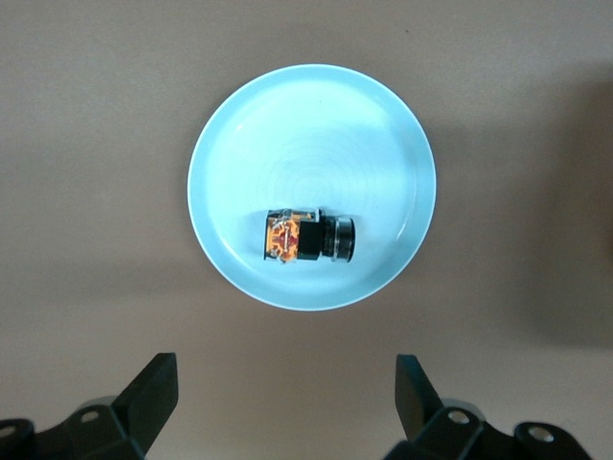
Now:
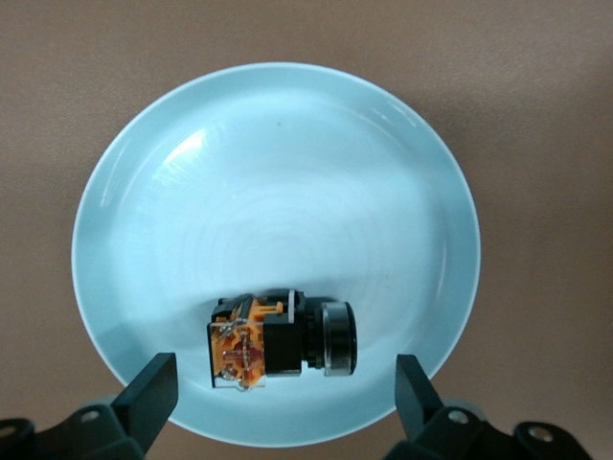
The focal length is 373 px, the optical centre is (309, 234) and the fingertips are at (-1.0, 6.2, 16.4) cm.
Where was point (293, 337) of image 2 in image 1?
[317, 231]
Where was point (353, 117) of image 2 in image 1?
[367, 102]
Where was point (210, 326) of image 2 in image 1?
[268, 219]
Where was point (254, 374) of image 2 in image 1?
[290, 253]
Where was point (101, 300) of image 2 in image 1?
[199, 200]
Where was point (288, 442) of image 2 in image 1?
[304, 307]
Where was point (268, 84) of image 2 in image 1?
[317, 77]
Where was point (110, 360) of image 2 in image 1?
[201, 237]
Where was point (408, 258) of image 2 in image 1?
[391, 197]
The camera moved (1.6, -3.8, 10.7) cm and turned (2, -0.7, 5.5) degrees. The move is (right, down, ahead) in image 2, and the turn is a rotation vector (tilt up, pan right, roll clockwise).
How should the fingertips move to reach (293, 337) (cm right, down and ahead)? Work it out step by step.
In image 1: (317, 231)
Lens distortion: small
With the camera's turn undone = (317, 231) rotated by (-2, 0.7, -5.5) degrees = (322, 243)
Disparity in y = 243 - 337 = -94 px
Pixels from centre = 243 - 234 = 9 px
Depth = (focal length * move down - pixels from centre * move ahead) / disparity = (373 * (-3.8) - 9 * 10.7) / (-94) = (-1417.4 - 96.3) / (-94) = -1513.7 / (-94) = 16.1 cm
Right of the camera = (x - centre x) * depth / focal length = (293 - 309) * 16.1 / 373 = -0.7 cm
Down from the camera = (y - centre y) * depth / focal length = (337 - 234) * 16.1 / 373 = 4.4 cm
From the fingertips = (right, down, depth) - fingertips = (-0.7, 4.4, 16.1) - (-1.0, 6.2, 16.4) = (0.3, -1.8, -0.3) cm
Would the fingertips close on that exact spot? maybe
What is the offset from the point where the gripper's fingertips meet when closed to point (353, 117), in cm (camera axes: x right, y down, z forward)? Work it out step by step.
In image 1: (367, 102)
Lens distortion: small
With the camera's turn undone = (367, 102) rotated by (-2, 0.7, -5.5) degrees = (359, 111)
Disparity in x = 359 - 353 = 6 px, too small to triangulate
Estimated depth ≈ 16.5 cm
Right of the camera = (x - centre x) * depth / focal length = (353 - 309) * 16.5 / 373 = 1.9 cm
Down from the camera = (y - centre y) * depth / focal length = (117 - 234) * 16.5 / 373 = -5.2 cm
From the fingertips = (right, down, depth) - fingertips = (1.9, -5.2, 16.5) - (-1.0, 6.2, 16.4) = (2.9, -11.4, 0.1) cm
Would the fingertips close on that exact spot? no
